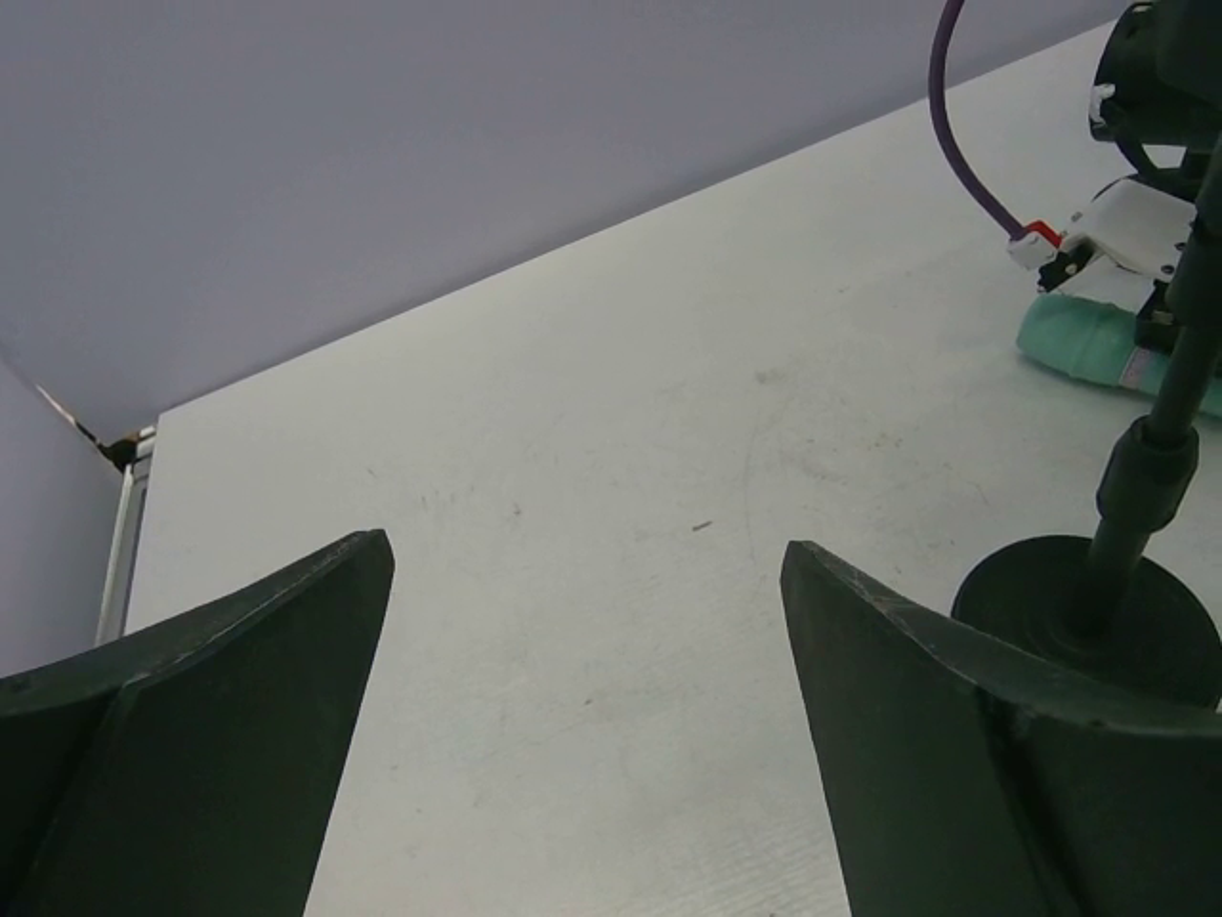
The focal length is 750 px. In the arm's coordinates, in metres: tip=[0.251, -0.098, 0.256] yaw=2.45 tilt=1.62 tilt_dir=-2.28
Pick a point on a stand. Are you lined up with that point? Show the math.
Stand: at (1098, 602)
Spot straight below the gripper: (734, 876)
Error right in the image ≈ 0.169 m
Error up in the image ≈ 0.086 m
Image right, in the arm's axes = (cos(yaw), sin(yaw)) = (cos(2.45), sin(2.45)) = (-0.770, 0.638)
Image up, in the arm's axes = (-sin(yaw), cos(yaw)) = (-0.638, -0.770)
Move = error right · image right + error up · image up = 0.169 · (-0.770, 0.638) + 0.086 · (-0.638, -0.770) = (-0.185, 0.042) m
New position = tip + move = (0.251, -0.098) + (-0.185, 0.042) = (0.066, -0.056) m
Distance to move = √((-0.185)² + 0.042²) = 0.190 m
Lined up (within 0.02 m)? 0.190 ≥ 0.02, so no
